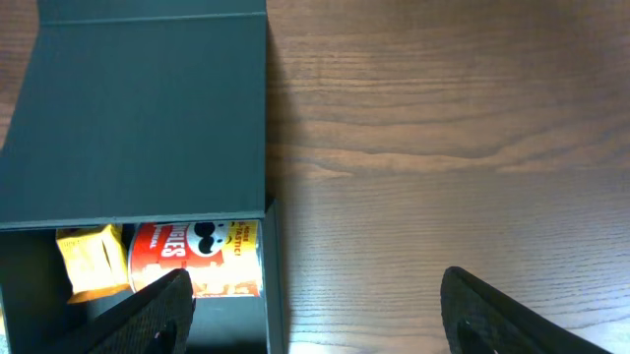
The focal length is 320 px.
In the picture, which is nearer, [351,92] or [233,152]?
[233,152]

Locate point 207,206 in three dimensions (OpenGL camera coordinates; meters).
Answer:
(-0.073, -0.022, -0.221)

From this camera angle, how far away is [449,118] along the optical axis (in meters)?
0.298

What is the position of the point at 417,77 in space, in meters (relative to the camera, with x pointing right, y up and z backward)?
(0.097, 0.091, -0.294)

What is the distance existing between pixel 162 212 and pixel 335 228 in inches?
6.13

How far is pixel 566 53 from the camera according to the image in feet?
0.963

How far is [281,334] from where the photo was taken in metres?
0.297

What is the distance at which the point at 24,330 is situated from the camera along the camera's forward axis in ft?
0.799

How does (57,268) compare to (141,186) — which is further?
(57,268)

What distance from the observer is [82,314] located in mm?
306

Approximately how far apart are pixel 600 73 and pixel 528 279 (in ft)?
0.686

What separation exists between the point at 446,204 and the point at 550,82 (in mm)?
149

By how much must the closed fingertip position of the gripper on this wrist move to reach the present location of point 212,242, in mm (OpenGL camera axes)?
(-76, -16, -147)

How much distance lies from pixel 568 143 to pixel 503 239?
111 millimetres

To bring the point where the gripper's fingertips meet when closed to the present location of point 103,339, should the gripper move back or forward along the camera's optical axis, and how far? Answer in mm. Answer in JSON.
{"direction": "back", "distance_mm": 35}

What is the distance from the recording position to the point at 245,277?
0.783 ft

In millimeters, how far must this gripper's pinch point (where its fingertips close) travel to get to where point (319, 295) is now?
238

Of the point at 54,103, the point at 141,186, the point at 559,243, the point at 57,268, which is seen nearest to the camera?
the point at 141,186

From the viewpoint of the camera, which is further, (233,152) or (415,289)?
(415,289)

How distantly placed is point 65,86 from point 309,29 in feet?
0.689

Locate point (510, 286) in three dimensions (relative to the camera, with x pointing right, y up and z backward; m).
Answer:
(0.200, -0.112, -0.320)

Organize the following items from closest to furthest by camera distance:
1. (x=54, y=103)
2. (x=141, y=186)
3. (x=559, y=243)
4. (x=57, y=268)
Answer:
1. (x=141, y=186)
2. (x=54, y=103)
3. (x=57, y=268)
4. (x=559, y=243)

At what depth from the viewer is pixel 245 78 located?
0.260 metres

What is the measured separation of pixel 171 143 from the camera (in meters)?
0.239

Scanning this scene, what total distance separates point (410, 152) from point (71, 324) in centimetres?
35.5

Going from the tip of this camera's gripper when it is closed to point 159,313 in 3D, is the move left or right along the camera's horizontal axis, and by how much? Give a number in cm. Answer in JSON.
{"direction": "left", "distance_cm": 3.7}

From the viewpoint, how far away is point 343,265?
0.314 meters
